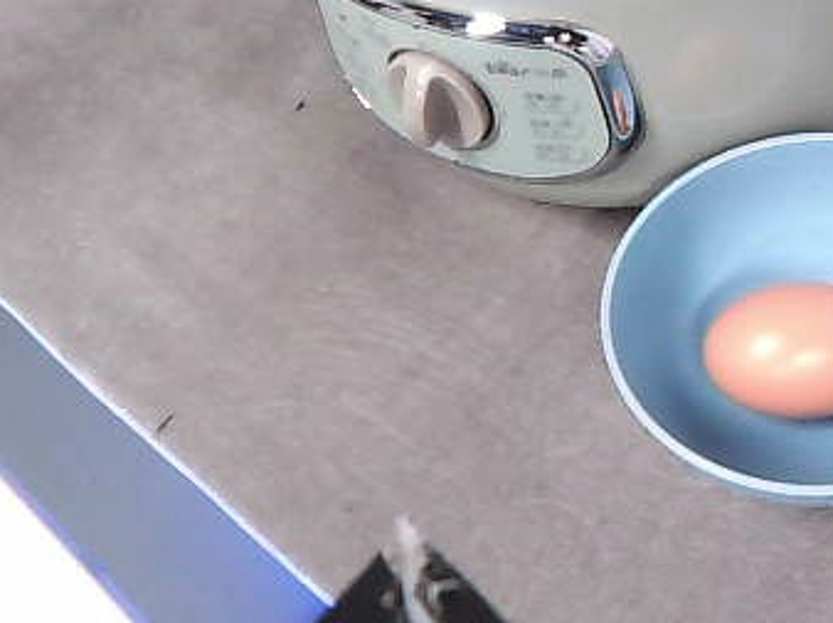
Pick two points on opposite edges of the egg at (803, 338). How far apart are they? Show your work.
Actual size ≈ 4.3 cm
Opposite edges: (803, 284), (803, 417)
Size in pixels = 417 - 284 = 133 px
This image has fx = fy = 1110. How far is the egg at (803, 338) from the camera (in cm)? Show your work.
Depth = focal length · actual size / size in pixels = 1110 · 4.3 / 133 = 35.9 cm
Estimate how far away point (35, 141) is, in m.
0.537
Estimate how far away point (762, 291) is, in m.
0.358
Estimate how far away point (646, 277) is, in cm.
36.7
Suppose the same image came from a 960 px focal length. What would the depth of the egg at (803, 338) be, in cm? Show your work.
Depth = focal length · actual size / size in pixels = 960 · 4.3 / 133 = 31.0 cm
